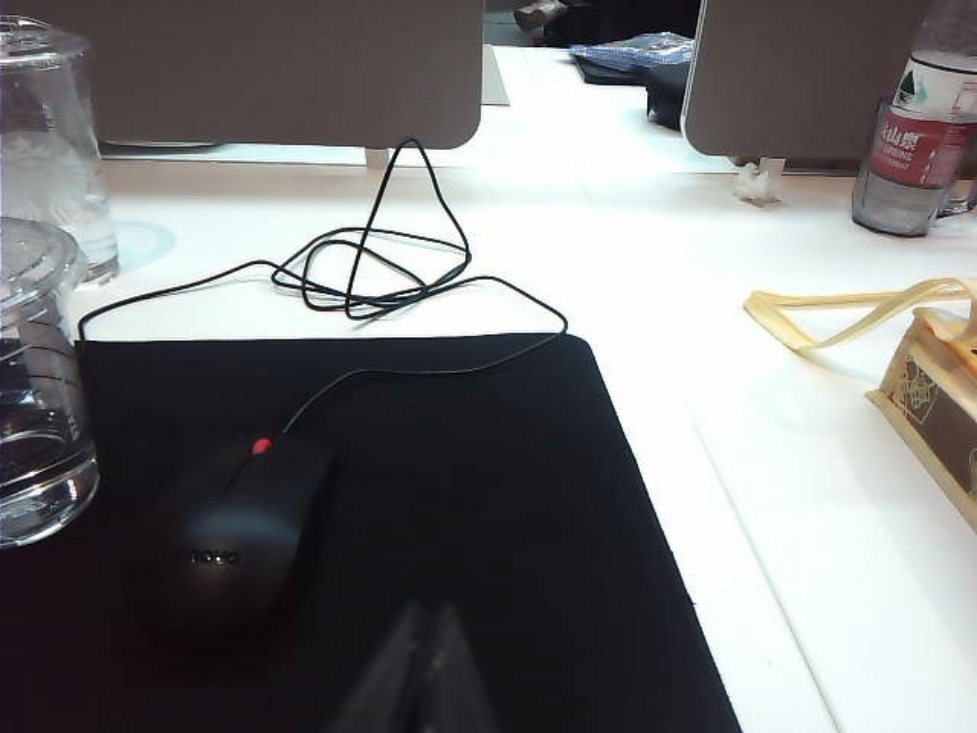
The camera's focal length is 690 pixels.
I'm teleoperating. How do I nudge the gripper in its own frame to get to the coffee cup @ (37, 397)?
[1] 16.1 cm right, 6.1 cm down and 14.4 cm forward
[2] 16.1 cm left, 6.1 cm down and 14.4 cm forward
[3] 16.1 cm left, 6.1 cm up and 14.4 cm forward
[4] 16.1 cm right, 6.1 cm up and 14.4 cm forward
2
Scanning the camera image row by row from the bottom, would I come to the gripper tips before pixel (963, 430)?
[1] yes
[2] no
1
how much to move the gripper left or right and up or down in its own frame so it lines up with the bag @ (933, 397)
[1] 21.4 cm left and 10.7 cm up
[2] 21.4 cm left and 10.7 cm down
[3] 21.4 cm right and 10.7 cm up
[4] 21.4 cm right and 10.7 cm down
4
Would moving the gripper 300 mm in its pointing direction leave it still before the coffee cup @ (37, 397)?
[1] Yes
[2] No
2
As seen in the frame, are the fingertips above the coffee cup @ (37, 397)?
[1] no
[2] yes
1
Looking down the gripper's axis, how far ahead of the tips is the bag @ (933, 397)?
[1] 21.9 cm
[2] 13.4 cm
1
